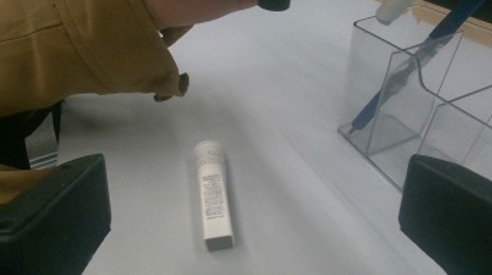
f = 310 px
Based on this photo, what's the distance between the organizer at column 450, row 118 and the small white tube at column 208, row 150?
A. 0.609 m B. 0.314 m C. 0.084 m D. 0.162 m
D
Would the small white tube at column 208, row 150 go between two walls 0.007 m apart?
A. No B. Yes
A
I need to know which is nearer the camera, the organizer or the small white tube at column 208, row 150.
A. the organizer B. the small white tube
A
